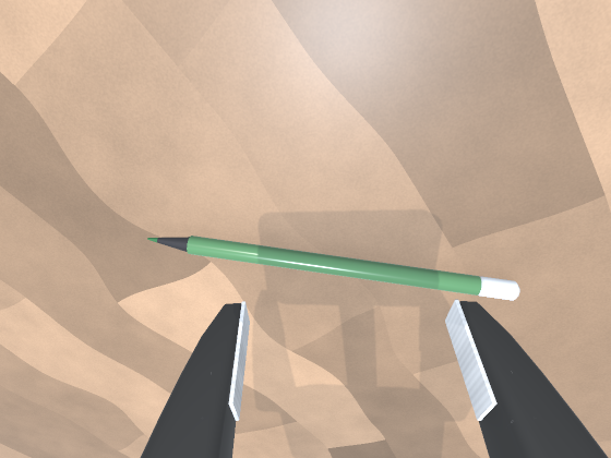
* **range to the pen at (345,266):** 5.4 inches.
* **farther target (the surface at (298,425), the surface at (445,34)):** The surface at (298,425).
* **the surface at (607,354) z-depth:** 6.3 inches.
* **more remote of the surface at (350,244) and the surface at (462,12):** The surface at (350,244).
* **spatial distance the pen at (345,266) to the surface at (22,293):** 6.3 inches.
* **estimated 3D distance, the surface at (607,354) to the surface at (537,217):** 3.3 inches.
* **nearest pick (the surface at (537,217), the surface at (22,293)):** The surface at (537,217).
